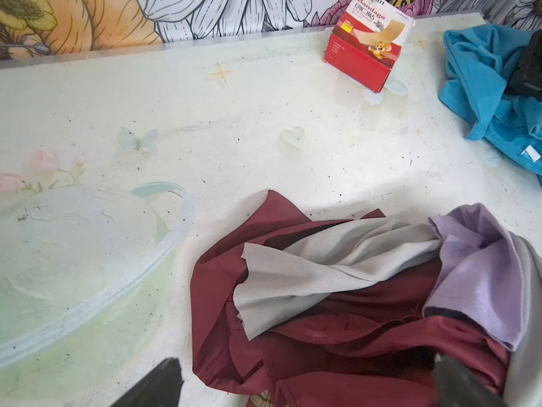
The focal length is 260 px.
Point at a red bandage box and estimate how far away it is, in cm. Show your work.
Position in the image: (368, 49)
Edges: (338, 21), (398, 57)
Size in the image = sqrt((398 - 338)**2 + (57 - 21)**2) = 70 px
Actual size ~ 10.4 cm
Depth = focal length * actual size / size in the image = 260 * 10.4 / 70 = 38.6 cm
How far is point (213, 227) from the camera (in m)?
0.31
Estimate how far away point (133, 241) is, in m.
0.28
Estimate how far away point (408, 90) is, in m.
0.45
